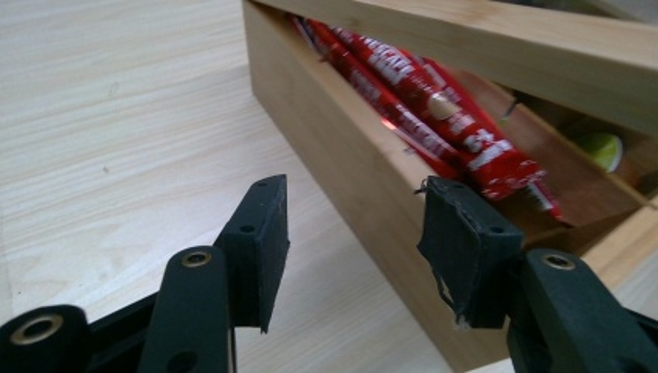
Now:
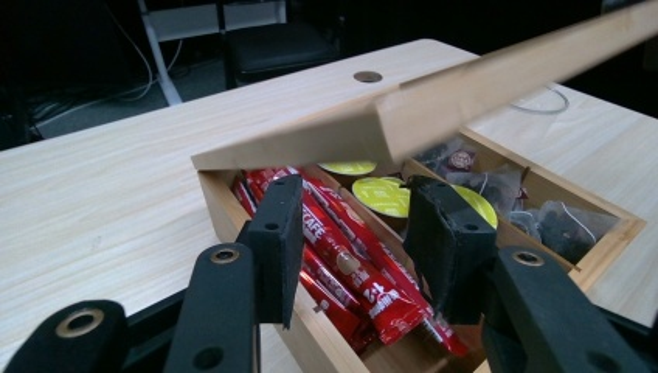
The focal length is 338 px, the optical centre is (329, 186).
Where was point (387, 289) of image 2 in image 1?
[497, 138]
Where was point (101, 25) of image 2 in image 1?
out of view
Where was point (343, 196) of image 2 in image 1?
hidden
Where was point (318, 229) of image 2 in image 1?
[404, 67]
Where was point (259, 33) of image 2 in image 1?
out of view
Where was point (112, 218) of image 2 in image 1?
[130, 65]
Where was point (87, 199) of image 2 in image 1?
[99, 43]
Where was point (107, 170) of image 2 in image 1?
[121, 15]
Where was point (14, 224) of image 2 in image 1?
[15, 59]
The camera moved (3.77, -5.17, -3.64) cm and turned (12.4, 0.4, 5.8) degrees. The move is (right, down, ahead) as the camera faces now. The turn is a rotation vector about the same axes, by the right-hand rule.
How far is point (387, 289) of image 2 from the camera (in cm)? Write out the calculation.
Match in image 1: (497, 138)
Lens distortion: small
Corrected for the turn = (497, 138) rotated by (-12.4, -0.4, -5.8) degrees = (490, 195)
Shift in x = 490 - 387 = 103 px
Pixels from centre = 490 - 329 = 161 px
Depth = (focal length · move right - pixels from centre · move ahead) / shift = (338 · 3.77 - 161 · (-3.64)) / 103 = (1274.26 - (-586.04)) / 103 = 1860.3 / 103 = 18.1 cm
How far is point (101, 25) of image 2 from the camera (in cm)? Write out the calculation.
Match in image 1: out of view, so can't triangulate
Depth by eye ≈ 145.3 cm
